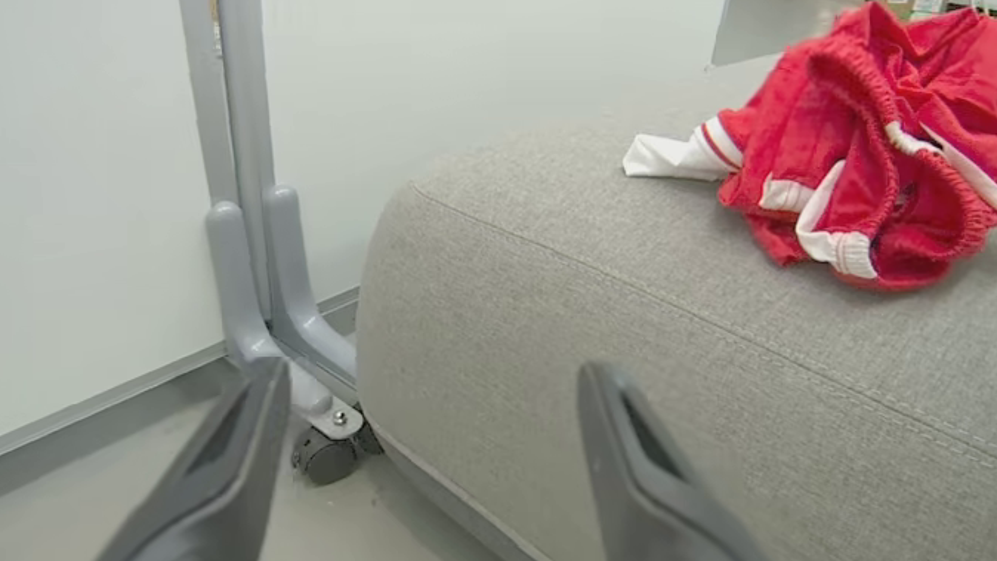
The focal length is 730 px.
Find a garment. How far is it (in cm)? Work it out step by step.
Location: (880, 156)
Endpoints: (794, 47), (913, 287)
Size in the image = √((913 − 794)² + (287 − 47)²) = 268 px
Actual size ≈ 14.2 cm
Distance = focal length × actual size / size in the image = 730 × 14.2 / 268 = 38.7 cm
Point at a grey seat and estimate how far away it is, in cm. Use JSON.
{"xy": [985, 444], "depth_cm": 31.6}
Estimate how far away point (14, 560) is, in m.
0.647
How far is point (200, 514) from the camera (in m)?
0.081
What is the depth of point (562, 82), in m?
1.048
